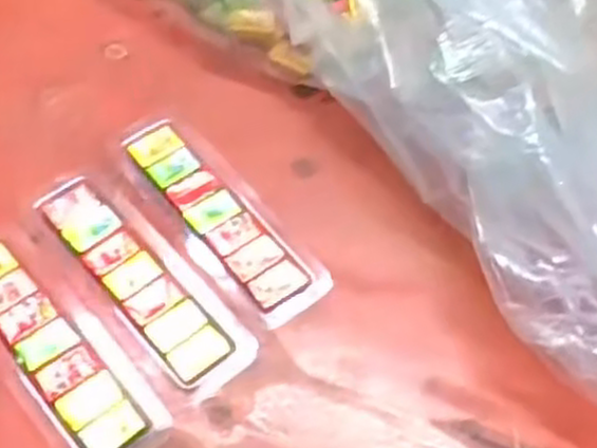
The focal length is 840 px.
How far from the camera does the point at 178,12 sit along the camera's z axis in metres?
0.501

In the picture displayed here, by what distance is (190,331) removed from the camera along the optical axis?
0.389 m

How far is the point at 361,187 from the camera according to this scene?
447mm

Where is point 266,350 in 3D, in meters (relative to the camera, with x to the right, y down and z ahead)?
(-0.015, 0.059, 0.392)

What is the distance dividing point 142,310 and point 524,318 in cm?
17.3

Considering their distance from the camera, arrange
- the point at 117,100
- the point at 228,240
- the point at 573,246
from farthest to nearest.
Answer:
the point at 117,100
the point at 228,240
the point at 573,246

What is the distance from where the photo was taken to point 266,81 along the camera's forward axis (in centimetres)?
48.0

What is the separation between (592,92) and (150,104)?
0.232 meters

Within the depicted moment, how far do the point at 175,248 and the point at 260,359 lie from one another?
6.9 centimetres

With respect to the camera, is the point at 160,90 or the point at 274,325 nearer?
the point at 274,325

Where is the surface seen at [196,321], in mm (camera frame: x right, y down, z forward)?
(-48, 46, 391)

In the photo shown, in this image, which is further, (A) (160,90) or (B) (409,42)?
(A) (160,90)

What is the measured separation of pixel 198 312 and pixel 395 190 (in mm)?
125

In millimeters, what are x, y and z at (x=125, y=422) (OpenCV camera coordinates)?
(-75, 85, 360)

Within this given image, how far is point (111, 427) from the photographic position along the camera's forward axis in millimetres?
359

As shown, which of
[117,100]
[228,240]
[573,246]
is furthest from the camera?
[117,100]

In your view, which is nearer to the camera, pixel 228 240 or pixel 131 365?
pixel 131 365

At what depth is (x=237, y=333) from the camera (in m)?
0.390

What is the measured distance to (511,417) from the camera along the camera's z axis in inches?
15.00

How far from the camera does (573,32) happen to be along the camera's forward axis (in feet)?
1.359

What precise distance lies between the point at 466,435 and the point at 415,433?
0.074 ft

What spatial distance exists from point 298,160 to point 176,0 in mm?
132

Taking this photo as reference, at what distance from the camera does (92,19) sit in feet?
1.641
